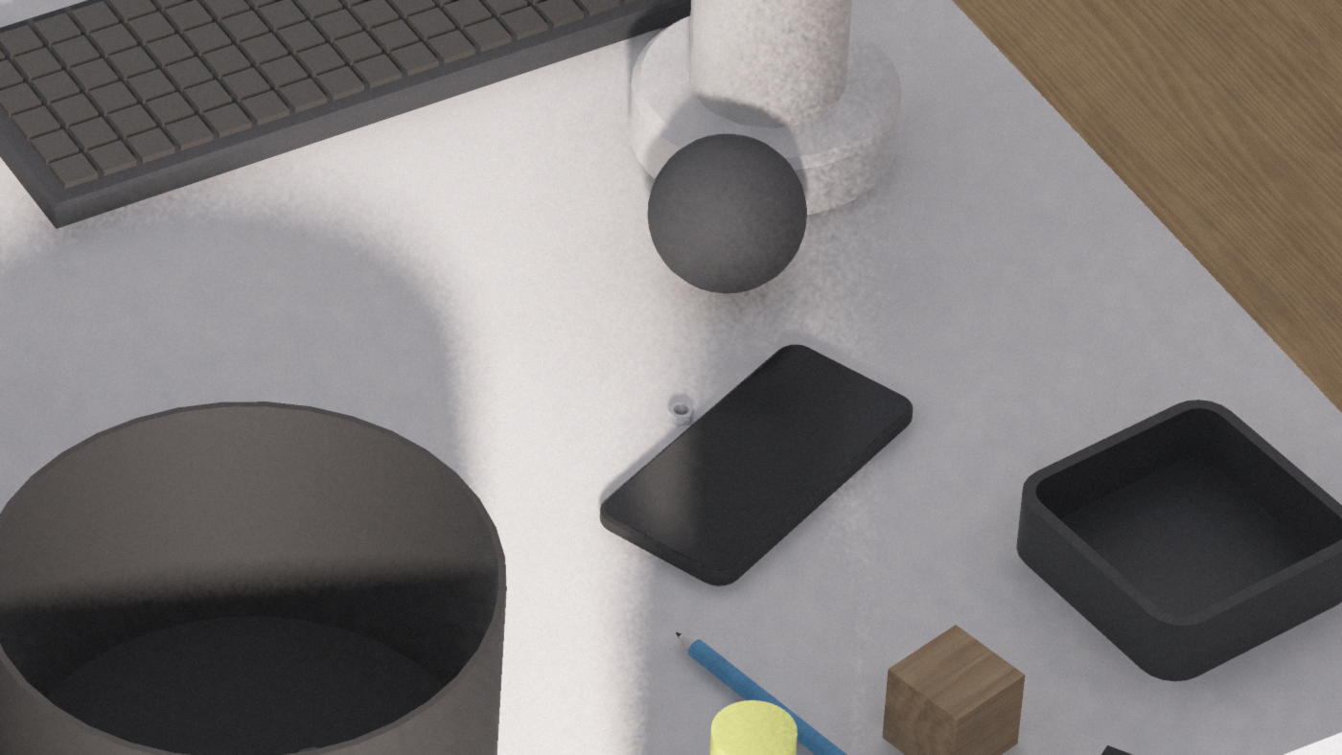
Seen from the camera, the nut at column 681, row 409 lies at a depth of 7.5 feet.
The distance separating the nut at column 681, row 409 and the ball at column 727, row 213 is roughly 0.3 feet.
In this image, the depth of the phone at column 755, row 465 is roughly 7.4 feet.
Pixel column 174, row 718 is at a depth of 7.0 feet.
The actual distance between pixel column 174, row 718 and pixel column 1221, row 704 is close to 1.4 feet.
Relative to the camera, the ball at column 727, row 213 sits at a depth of 7.6 feet.
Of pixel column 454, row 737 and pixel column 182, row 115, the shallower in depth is pixel column 454, row 737.
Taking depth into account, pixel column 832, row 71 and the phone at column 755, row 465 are 0.7 feet apart.
